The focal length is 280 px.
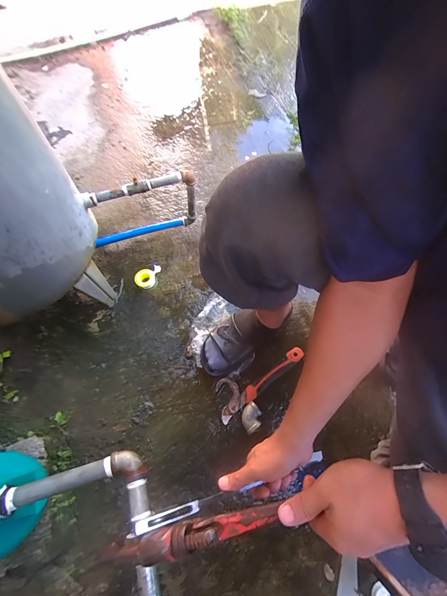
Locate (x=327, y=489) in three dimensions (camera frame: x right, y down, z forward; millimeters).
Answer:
(103, 189, 273)

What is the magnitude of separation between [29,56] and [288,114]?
1.419m

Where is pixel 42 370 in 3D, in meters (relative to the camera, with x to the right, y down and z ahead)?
(-0.444, 0.177, 0.679)

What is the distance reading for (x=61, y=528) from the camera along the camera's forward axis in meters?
0.526

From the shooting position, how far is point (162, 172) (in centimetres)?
95.8

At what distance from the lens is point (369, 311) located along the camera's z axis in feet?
1.060

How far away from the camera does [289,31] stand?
4.406ft

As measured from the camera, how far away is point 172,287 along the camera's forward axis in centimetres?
76.7

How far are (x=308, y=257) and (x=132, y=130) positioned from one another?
3.461ft

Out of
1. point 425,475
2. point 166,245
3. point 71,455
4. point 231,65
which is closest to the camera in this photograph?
point 425,475

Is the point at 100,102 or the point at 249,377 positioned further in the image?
the point at 100,102

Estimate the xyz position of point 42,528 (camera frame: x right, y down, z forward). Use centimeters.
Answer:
(-31.2, 39.6, 47.7)

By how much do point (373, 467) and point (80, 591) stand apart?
596mm

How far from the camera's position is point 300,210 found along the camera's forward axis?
0.848 ft

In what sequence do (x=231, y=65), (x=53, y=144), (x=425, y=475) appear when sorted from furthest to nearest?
(x=231, y=65) → (x=53, y=144) → (x=425, y=475)

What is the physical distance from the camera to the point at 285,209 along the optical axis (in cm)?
25.5

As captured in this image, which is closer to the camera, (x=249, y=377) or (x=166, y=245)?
(x=249, y=377)

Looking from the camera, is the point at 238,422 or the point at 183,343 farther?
the point at 183,343

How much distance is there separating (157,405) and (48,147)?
55.7 cm

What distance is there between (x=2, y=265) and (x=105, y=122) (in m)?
0.886

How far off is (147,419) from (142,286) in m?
0.335

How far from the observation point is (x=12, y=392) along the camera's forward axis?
0.654m

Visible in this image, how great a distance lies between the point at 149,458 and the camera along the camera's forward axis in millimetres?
597
